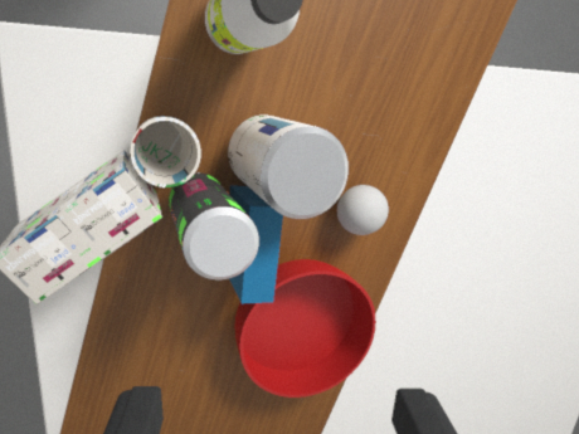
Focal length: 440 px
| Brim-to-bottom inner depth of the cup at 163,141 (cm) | 6.8 centimeters |
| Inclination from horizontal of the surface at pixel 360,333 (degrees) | 86 degrees |
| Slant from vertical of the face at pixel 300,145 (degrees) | 90 degrees |
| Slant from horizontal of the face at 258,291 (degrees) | 0 degrees |
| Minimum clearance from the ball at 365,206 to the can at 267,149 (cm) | 5.6 centimeters |
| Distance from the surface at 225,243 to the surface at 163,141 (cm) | 14.5 centimeters |
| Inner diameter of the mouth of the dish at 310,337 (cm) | 14.3 centimeters |
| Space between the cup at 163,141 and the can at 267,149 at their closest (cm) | 3.5 centimeters |
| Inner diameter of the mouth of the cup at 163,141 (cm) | 4.7 centimeters |
